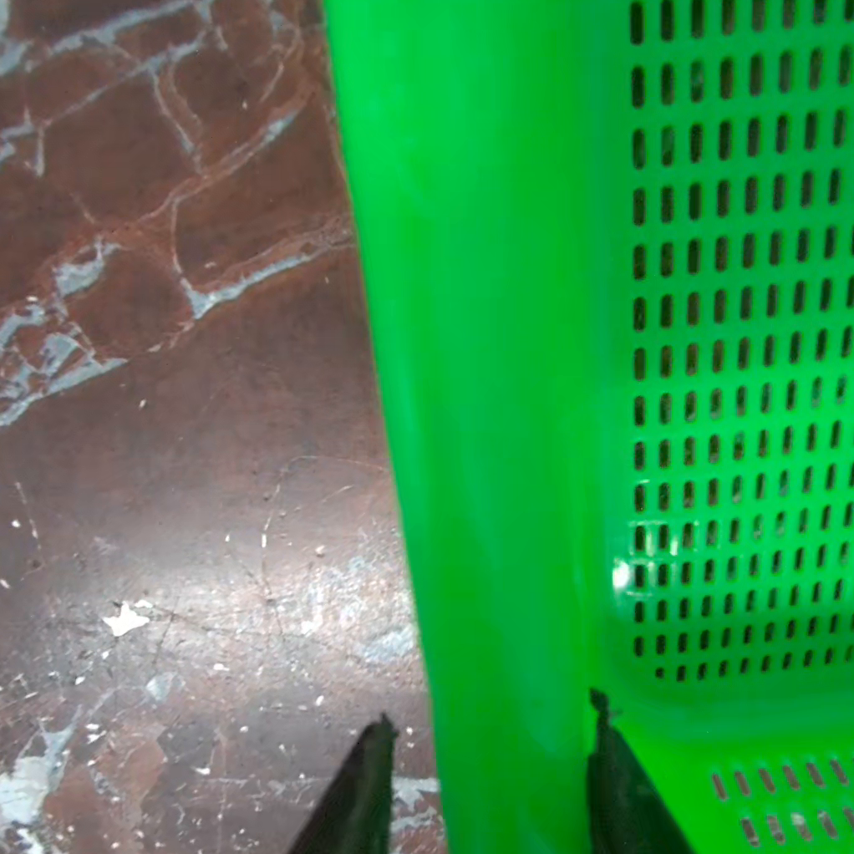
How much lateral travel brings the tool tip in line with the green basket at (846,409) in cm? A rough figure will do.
10 cm right
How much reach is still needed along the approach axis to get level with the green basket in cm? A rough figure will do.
approx. 7 cm
